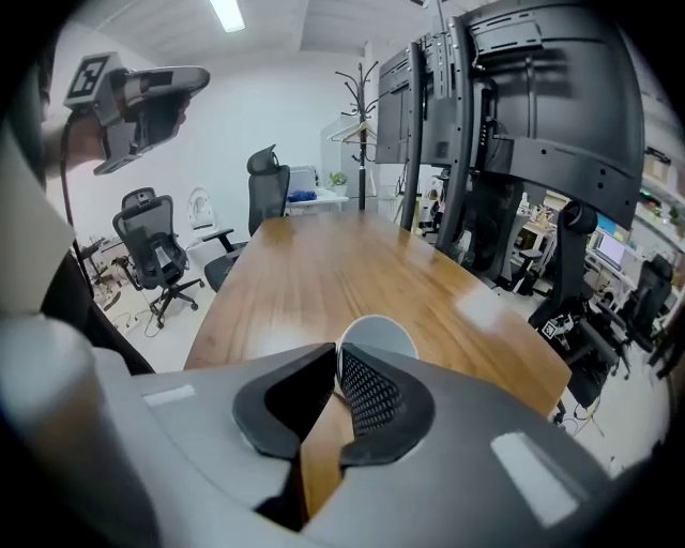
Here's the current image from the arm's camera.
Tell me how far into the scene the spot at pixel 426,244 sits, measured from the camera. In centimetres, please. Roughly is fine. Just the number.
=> 46
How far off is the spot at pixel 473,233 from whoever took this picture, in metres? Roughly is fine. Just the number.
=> 0.75
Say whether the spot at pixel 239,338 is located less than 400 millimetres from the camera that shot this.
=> Yes
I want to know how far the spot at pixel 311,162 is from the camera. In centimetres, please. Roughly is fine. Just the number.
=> 175
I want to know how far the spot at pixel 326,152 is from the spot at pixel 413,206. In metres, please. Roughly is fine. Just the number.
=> 1.51
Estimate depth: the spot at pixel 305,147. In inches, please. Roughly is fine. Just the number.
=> 65
